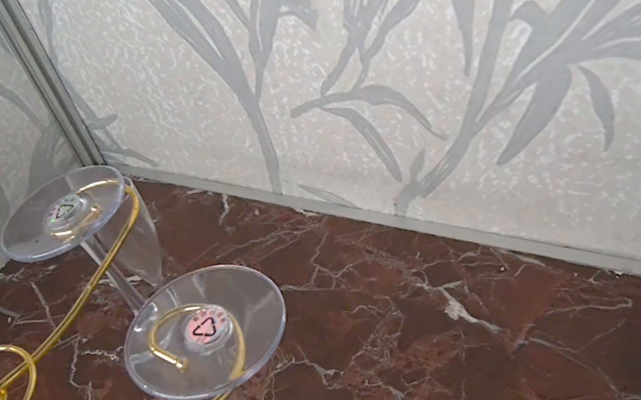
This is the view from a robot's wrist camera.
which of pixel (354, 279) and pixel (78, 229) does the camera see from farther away Farther: pixel (354, 279)
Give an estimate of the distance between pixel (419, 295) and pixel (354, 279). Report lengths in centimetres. About 8.4 cm apart.
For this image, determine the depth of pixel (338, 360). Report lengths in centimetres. 60.1 cm or so.
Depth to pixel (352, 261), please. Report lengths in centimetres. Depth: 70.2 cm.
